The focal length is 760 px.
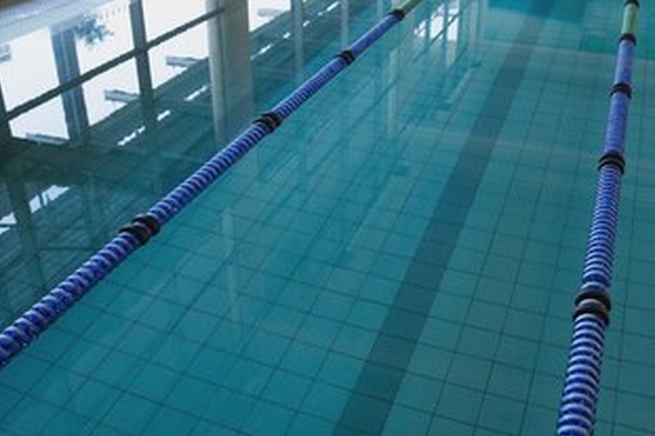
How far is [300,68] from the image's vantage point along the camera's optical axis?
504 centimetres

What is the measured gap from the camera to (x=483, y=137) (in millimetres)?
4251

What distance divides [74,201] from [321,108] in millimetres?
1616

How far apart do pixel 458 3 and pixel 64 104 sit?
3.73 m

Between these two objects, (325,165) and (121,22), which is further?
(121,22)

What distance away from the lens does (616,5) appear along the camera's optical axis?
6832 millimetres

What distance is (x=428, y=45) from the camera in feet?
18.5

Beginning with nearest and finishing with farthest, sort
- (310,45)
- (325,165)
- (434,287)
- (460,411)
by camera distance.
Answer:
(460,411), (434,287), (325,165), (310,45)

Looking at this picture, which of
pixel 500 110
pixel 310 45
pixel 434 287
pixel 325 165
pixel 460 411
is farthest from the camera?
pixel 310 45

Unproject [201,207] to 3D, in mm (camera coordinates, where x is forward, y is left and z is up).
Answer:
(3512, 573, 50)

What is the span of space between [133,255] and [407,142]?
1713mm

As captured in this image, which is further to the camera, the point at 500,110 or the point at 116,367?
the point at 500,110

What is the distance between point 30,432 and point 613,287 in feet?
7.01

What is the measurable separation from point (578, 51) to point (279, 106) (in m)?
2.64

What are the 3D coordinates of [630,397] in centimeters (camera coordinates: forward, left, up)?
(241, -98, -58)

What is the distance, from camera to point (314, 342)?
2707 mm

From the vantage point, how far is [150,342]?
271cm

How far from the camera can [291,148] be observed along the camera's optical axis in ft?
13.3

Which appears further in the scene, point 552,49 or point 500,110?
point 552,49

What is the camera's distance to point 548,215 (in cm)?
347

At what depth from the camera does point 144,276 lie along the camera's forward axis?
3.03 meters

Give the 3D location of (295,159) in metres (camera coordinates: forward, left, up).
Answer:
(3.95, 0.16, 0.31)

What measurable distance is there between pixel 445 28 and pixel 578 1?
70.4 inches
